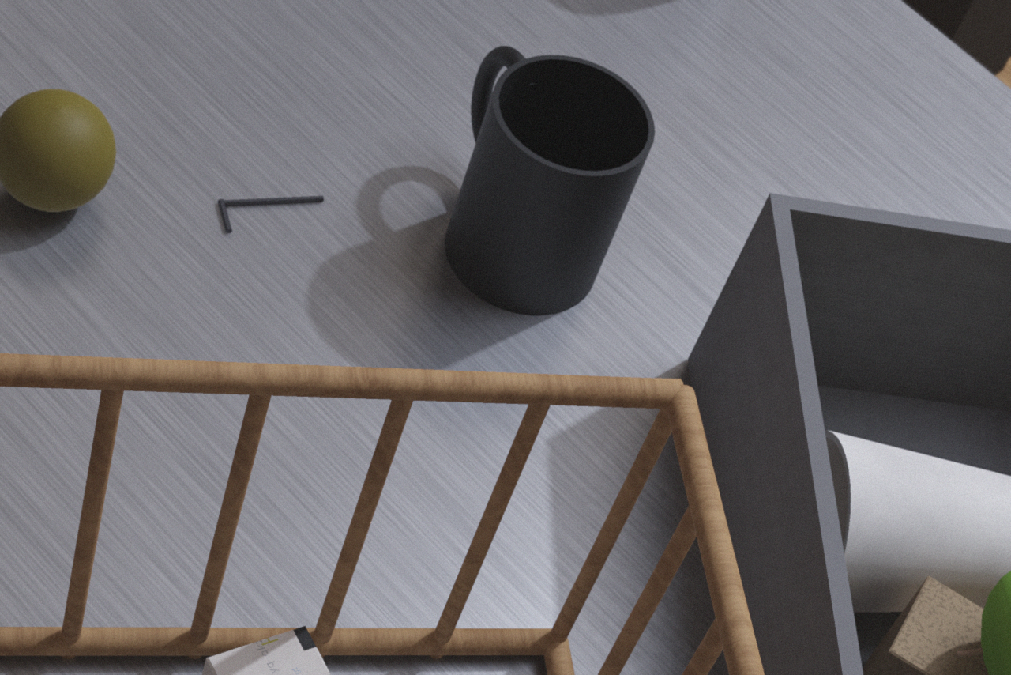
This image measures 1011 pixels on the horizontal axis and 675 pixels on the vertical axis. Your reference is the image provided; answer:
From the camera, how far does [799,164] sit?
1144mm

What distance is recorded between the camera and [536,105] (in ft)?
3.346

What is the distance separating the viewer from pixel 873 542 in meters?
0.897

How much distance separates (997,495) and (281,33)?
444 mm

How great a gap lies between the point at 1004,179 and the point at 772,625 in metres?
0.408

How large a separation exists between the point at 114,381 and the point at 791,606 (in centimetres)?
29.7

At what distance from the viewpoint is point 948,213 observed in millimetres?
1148

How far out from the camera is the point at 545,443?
0.978 m

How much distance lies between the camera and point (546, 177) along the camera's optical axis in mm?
956

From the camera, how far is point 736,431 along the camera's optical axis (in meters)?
0.946

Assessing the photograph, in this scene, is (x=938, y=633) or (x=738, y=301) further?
(x=738, y=301)

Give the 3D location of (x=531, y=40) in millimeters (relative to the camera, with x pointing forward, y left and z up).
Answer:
(1154, -14, 162)

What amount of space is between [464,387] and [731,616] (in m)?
0.123

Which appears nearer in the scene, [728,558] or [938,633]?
[728,558]

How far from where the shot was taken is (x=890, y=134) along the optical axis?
3.865 ft

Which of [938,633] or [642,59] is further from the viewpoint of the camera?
[642,59]

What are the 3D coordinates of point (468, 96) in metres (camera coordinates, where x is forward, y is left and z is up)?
(1.114, 0.019, 0.127)
